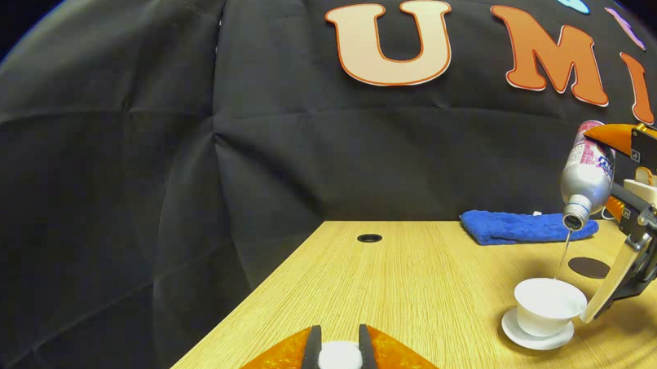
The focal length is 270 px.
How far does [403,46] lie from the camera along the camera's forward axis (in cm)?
55.5

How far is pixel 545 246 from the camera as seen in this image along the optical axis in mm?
394

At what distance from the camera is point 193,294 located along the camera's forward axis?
521mm

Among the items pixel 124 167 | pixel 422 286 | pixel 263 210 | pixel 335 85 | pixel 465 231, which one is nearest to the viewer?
pixel 422 286

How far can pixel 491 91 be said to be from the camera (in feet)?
1.70

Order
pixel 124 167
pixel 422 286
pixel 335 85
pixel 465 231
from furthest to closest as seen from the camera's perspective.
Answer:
pixel 335 85 → pixel 465 231 → pixel 124 167 → pixel 422 286

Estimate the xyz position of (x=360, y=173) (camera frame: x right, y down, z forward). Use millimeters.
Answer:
(81, -32, 661)

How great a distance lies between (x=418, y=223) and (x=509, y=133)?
0.37 metres

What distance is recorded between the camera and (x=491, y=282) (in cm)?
30.8

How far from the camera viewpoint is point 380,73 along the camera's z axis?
23.20 inches

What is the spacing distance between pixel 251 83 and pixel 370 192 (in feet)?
1.52

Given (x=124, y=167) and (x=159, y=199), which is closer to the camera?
(x=124, y=167)

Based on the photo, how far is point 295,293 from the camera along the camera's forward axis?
336mm

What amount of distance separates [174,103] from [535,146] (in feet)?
2.88

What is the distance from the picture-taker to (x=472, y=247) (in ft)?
1.50

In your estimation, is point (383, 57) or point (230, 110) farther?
point (230, 110)

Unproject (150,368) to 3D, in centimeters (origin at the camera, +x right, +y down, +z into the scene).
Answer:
(-40.6, 43.1, 32.9)

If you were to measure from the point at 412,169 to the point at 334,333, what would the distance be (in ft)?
1.62

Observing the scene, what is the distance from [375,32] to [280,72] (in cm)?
27.3

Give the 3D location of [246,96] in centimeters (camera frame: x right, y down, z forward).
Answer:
(-21.7, -27.6, 64.6)

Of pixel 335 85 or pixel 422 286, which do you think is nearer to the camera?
pixel 422 286

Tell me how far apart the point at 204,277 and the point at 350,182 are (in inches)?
18.48

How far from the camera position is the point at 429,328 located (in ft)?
0.74
